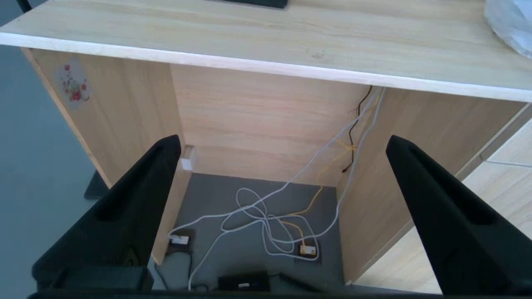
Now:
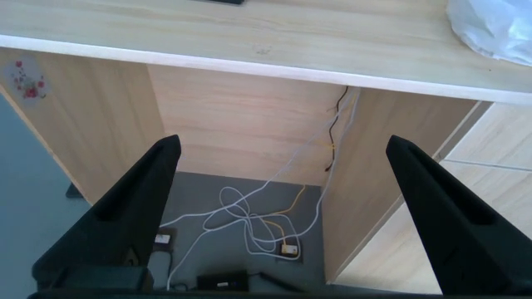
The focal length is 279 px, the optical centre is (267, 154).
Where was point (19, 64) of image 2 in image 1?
[67, 67]
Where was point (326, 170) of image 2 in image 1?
[343, 171]
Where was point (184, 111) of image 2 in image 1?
[205, 113]
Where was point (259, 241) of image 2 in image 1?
[278, 242]
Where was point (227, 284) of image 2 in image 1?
[248, 285]
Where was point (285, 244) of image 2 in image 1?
[304, 245]
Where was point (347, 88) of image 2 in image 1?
[370, 88]
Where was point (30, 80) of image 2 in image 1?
[75, 83]
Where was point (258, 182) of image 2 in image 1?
[275, 183]
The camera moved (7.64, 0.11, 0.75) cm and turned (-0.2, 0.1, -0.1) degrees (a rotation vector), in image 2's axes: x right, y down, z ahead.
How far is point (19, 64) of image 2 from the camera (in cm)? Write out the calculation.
Match in image 1: (67, 67)
Lens distortion: small
Without the rotation = (67, 67) rotated by (0.2, -0.1, 0.1) degrees = (66, 65)
Disparity in x = 66 - 19 = 47 px
Pixels from centre = 66 - 267 = -201 px
Depth = (focal length * move right - pixels from centre * move ahead) / disparity = (279 * 7.64 - (-201) * 0.75) / 47 = (2131.56 - (-150.75)) / 47 = 2282.31 / 47 = 48.6 cm
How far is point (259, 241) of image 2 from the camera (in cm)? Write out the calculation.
Match in image 1: (278, 242)
Lens distortion: small
Without the rotation = (278, 242) rotated by (0.2, -0.1, 0.1) degrees = (277, 241)
Disparity in x = 277 - 259 = 18 px
Pixels from centre = 277 - 267 = 10 px
Depth = (focal length * move right - pixels from centre * move ahead) / disparity = (279 * 7.64 - 10 * 0.75) / 18 = (2131.56 - 7.5) / 18 = 2124.06 / 18 = 118.0 cm
